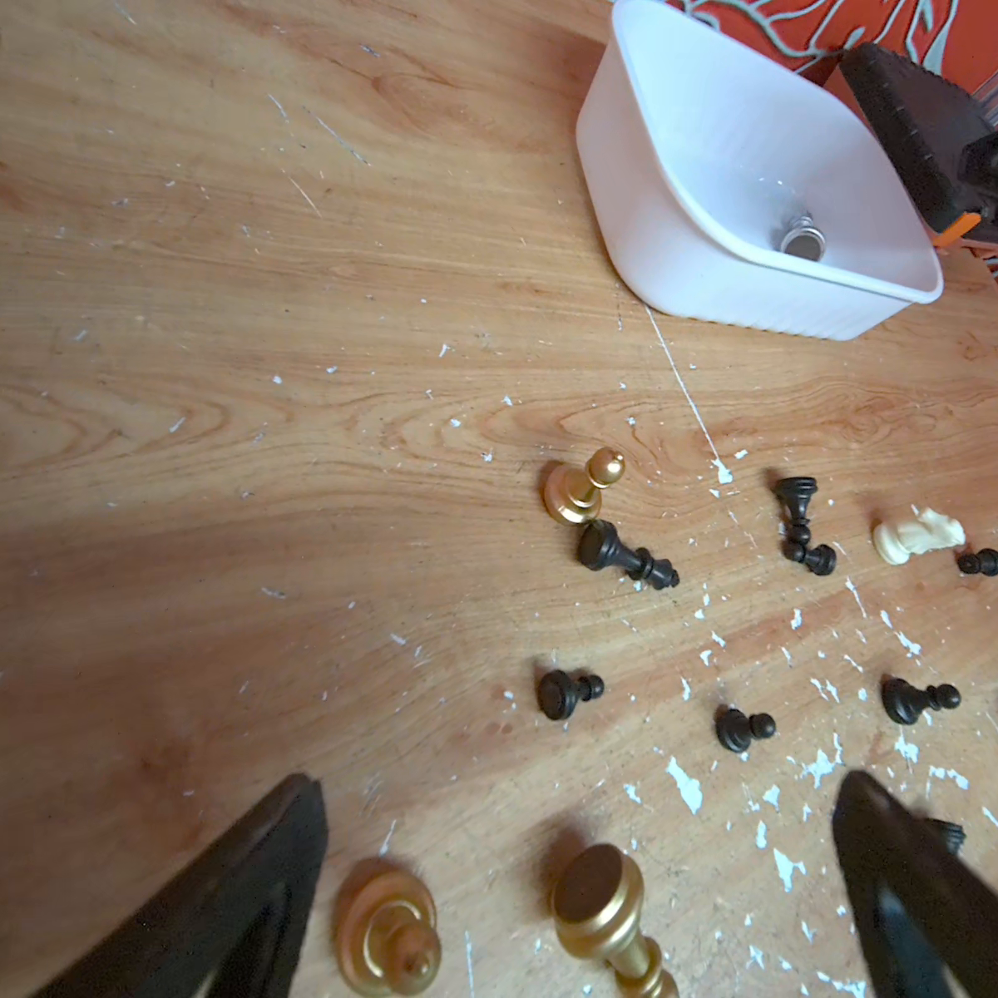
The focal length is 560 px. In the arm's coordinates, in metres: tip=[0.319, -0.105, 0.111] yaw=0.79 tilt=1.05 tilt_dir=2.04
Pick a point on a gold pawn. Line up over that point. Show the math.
Gold pawn: at (385, 928)
Going straight down, the gripper lands at: (424, 803)
Offset right in the image ≈ -0.011 m
Offset up in the image ≈ -0.026 m
Image right, in the arm's axes = (cos(yaw), sin(yaw)) = (cos(0.79), sin(0.79)) = (0.704, 0.710)
Image up, in the arm's axes = (-sin(yaw), cos(yaw)) = (-0.710, 0.704)
Move = offset right × image right + offset up × image up = -0.011 × (0.704, 0.710) + (-0.026) × (-0.710, 0.704) = (0.011, -0.026) m
Target = tip + move = (0.319, -0.105) + (0.011, -0.026) = (0.330, -0.131) m
Length of the move = √(0.011² + (-0.026)²) = 0.028 m
Lined up to begin with (within 0.02 m)? 0.028 ≥ 0.02, so no
